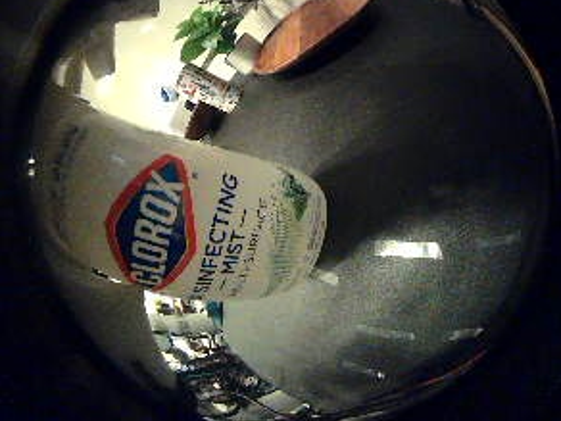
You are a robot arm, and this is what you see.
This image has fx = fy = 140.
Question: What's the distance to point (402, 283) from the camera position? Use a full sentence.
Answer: The z-distance from the camera to point (402, 283) is 7.6 centimeters.

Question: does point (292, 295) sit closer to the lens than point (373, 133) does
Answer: No

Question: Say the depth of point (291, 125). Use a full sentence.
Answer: Point (291, 125) is at a depth of 15.7 centimeters.

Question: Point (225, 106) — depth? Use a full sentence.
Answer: In camera coordinates, point (225, 106) has a depth of 30.8 centimeters.

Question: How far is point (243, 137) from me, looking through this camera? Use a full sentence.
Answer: The photo places point (243, 137) at a depth of 25.2 centimeters.

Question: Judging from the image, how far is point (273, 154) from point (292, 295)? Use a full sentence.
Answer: As the crow flies, point (273, 154) to point (292, 295) is 16.5 centimeters.

